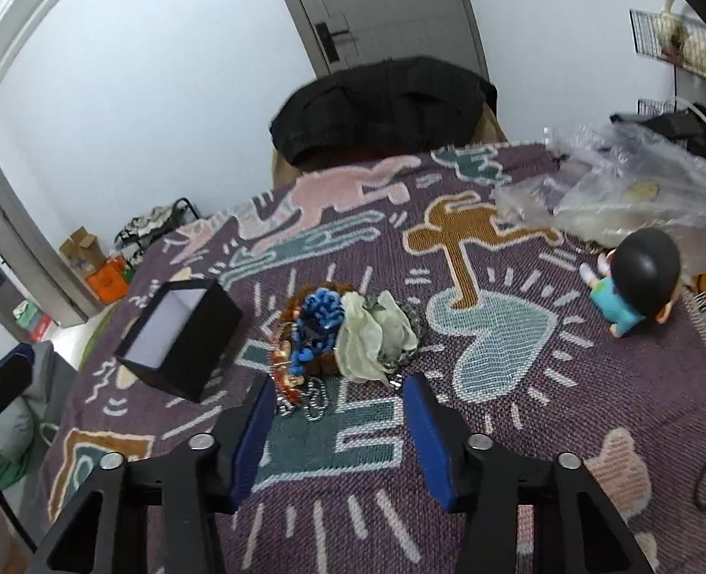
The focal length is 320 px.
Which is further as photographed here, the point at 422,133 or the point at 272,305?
the point at 422,133

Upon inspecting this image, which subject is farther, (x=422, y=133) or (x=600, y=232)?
(x=422, y=133)

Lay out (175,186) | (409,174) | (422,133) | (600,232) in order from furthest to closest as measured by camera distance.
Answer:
(175,186), (422,133), (409,174), (600,232)

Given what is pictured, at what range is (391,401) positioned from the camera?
22.2 cm

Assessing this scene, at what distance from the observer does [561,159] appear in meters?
0.379

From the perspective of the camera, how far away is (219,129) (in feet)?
4.969

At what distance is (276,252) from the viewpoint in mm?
417

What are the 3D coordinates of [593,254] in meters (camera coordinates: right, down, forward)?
(0.245, -0.036, 0.254)

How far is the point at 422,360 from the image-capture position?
0.787 ft

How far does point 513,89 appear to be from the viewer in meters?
1.124

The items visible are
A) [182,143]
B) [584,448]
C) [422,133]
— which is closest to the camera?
[584,448]

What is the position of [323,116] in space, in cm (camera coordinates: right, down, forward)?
(-5.9, -35.8, 59.9)

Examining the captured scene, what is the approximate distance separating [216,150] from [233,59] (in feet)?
1.815

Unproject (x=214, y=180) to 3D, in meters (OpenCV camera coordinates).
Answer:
(-0.829, -0.655, 1.724)

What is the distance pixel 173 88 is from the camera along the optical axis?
1.302m

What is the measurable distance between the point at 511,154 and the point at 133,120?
6.538 ft

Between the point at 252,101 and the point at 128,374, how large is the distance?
157.6 centimetres

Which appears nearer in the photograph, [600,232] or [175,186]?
[600,232]

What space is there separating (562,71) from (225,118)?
161.4cm

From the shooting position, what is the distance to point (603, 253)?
231 millimetres

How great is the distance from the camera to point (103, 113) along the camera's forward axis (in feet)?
4.245

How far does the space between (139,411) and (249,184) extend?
1.709 m

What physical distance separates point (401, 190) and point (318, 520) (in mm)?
409
